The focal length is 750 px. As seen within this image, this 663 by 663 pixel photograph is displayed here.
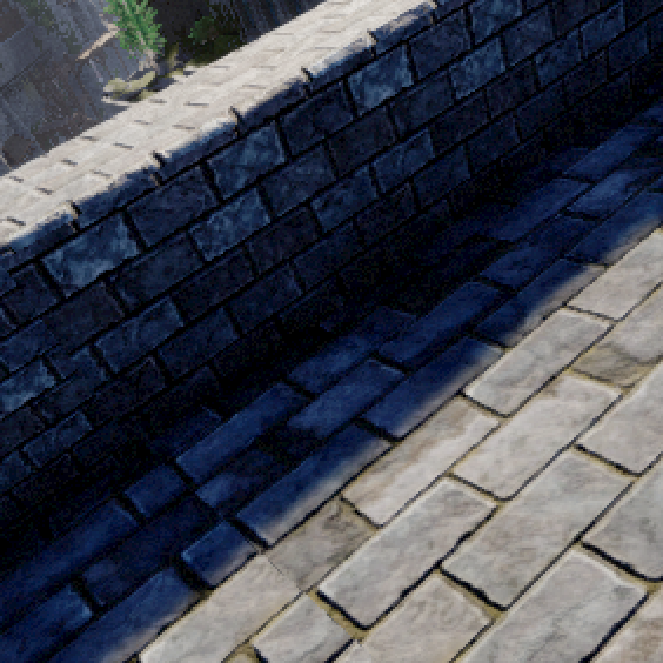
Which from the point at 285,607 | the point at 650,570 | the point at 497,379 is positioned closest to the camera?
the point at 650,570

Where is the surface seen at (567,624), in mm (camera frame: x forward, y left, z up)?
(1905, -644, -798)

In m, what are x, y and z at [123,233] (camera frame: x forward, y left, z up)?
(3.12, 0.80, 0.35)

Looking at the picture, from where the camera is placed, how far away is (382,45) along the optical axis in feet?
11.8

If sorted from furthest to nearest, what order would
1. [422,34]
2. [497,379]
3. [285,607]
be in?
[422,34]
[497,379]
[285,607]

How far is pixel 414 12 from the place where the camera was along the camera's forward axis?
3.67 m

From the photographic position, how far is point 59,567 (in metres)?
2.87

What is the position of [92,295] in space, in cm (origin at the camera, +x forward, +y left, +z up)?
(310, 93, 11)

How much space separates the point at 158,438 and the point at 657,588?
222 cm

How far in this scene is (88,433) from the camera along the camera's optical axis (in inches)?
127

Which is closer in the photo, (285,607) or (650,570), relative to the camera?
(650,570)

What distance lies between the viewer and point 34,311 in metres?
2.99

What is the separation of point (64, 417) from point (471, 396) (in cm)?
165

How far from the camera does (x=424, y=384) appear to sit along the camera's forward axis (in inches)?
120

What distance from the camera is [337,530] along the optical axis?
255 cm

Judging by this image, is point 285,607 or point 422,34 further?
point 422,34

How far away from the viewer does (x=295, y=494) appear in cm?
274

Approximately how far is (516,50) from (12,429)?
9.85ft

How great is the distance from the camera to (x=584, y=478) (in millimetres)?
2321

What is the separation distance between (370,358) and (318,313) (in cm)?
51

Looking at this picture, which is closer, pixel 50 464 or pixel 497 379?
pixel 497 379

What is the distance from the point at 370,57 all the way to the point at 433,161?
60 centimetres

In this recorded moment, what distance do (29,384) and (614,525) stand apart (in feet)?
7.36
